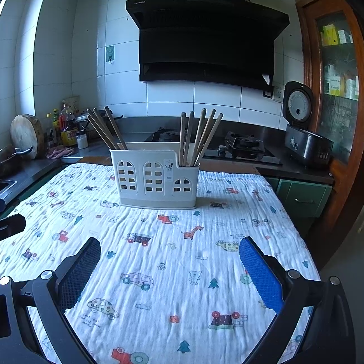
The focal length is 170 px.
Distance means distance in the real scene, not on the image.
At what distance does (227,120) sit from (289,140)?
448 mm

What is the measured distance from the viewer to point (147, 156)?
1.121ft

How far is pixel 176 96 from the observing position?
1.096 metres

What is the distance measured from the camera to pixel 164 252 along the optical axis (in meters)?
0.286

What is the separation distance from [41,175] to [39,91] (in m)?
0.630

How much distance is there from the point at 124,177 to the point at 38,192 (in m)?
0.365

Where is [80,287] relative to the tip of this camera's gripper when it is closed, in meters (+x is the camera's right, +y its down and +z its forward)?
(-0.044, 0.013, -0.060)

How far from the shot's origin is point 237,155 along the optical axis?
2.741 ft

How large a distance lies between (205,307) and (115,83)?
4.439ft

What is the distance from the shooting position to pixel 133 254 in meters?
0.274

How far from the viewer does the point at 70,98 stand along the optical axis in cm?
102.3

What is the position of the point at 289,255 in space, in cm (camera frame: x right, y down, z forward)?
(21.5, 14.0, 27.2)

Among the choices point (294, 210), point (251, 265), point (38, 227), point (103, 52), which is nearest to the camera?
point (251, 265)

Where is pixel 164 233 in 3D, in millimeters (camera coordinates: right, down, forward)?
(-33, 101, 327)

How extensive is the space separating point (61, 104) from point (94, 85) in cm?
29.4

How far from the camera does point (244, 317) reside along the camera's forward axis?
0.575ft

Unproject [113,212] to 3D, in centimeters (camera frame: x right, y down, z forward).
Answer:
(-16.2, 7.2, 38.0)

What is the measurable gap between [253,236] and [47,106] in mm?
1357

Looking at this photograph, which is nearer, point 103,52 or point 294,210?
point 294,210

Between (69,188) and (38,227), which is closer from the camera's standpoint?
(38,227)

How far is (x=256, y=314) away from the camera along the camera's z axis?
0.178 m

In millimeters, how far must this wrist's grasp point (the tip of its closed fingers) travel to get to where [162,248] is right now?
184

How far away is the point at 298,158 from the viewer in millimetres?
830

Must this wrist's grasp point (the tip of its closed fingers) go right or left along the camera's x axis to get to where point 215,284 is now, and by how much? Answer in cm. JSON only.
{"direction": "right", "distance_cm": 6.5}

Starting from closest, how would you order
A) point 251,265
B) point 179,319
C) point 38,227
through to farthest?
point 251,265 → point 179,319 → point 38,227

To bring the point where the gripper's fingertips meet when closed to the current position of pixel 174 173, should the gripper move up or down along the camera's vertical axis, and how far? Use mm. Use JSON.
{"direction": "up", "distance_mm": 61}

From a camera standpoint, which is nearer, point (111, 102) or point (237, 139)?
point (237, 139)
